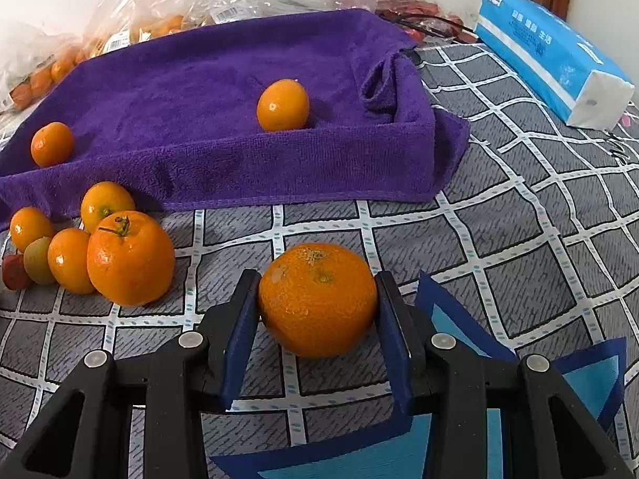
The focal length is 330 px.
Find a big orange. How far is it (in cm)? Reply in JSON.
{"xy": [318, 300], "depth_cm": 9.3}
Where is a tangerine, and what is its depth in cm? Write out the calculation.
Pixel: (283, 107)
Endpoints: (257, 107), (309, 102)
Apparent size = √((309 - 257)² + (107 - 102)²) = 52 px
True size ≈ 3.1 cm
Depth = focal length · true size / apparent size = 330 · 3.1 / 52 = 19.7 cm
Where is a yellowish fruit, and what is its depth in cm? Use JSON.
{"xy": [40, 262], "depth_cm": 12.6}
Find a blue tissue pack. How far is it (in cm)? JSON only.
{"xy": [570, 74], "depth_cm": 17.4}
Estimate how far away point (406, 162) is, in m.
0.150
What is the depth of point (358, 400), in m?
0.100
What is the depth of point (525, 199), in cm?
13.8
